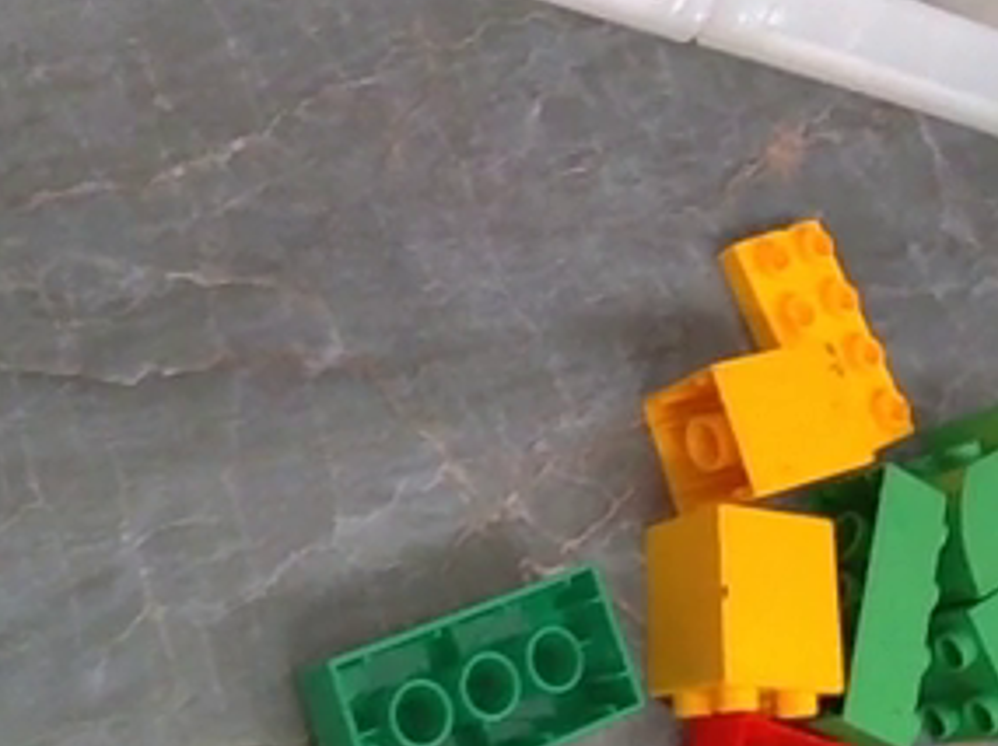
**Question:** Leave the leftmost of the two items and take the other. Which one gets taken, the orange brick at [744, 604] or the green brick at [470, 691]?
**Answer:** The orange brick.

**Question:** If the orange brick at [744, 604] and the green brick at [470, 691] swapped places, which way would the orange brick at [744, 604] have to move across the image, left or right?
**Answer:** Left.

